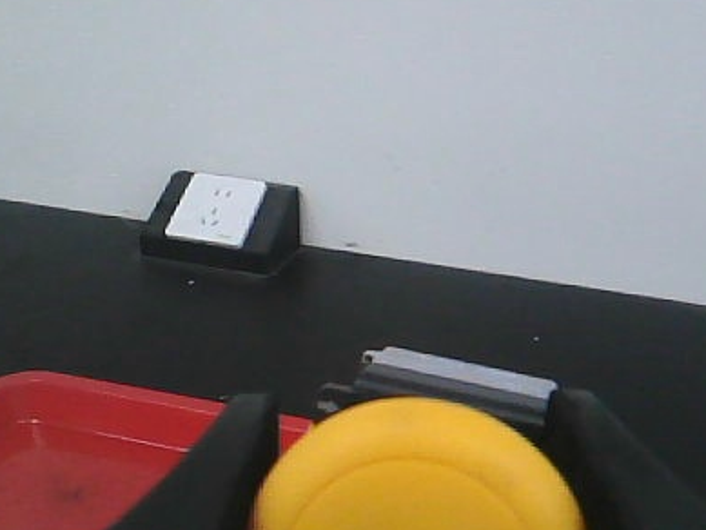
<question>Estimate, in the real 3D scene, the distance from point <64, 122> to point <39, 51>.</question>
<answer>8.1 cm</answer>
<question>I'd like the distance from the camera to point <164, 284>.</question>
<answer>90.3 cm</answer>
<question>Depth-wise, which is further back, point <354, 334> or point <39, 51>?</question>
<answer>Point <39, 51></answer>
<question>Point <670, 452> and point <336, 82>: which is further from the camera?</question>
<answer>Point <336, 82></answer>
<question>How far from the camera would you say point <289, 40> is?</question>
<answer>91.1 cm</answer>
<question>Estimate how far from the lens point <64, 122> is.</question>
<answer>104.1 cm</answer>
